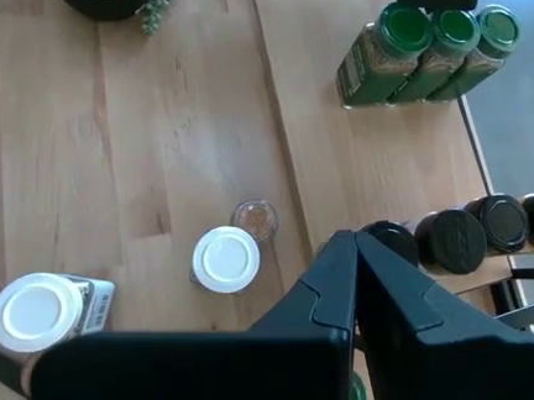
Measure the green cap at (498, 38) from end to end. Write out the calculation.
True span: about 4.5 cm
Edge pixels: (498, 5), (498, 58)
Apparent span = 58 - 5 = 53 px
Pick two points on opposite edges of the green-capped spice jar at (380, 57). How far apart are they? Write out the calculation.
True span: about 5.1 cm
Edge pixels: (358, 37), (404, 78)
Apparent span = sqrt((404 - 358)^2 + (78 - 37)^2) = 62 px
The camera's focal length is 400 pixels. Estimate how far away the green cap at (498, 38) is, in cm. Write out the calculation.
Distance from the camera = focal length * true span / apparent span = 400 * 4.5 / 53 = 34.0 cm
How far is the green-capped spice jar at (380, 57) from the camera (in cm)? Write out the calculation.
Distance from the camera = focal length * true span / apparent span = 400 * 5.1 / 62 = 32.9 cm
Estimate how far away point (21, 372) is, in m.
0.308
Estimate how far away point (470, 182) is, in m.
0.413
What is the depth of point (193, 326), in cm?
35.1
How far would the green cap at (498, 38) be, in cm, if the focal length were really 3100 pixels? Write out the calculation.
Distance from the camera = focal length * true span / apparent span = 3100 * 4.5 / 53 = 263.2 cm
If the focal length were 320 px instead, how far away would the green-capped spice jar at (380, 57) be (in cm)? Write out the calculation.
Distance from the camera = focal length * true span / apparent span = 320 * 5.1 / 62 = 26.3 cm
